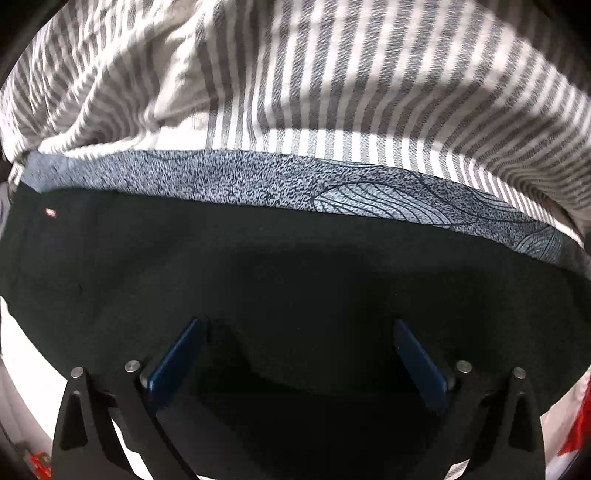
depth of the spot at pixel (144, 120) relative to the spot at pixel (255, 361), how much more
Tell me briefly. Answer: Estimated 1.3 in.
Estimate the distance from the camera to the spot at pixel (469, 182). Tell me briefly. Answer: Looks like 5.6 in.
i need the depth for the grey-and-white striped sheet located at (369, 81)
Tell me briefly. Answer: Roughly 4.1 in.
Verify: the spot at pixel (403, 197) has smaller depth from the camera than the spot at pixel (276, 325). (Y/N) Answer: N
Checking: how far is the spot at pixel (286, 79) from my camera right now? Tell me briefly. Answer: The camera is 4.6 in from the spot at pixel (286, 79).
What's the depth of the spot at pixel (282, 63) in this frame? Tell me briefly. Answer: Its depth is about 4.2 in.
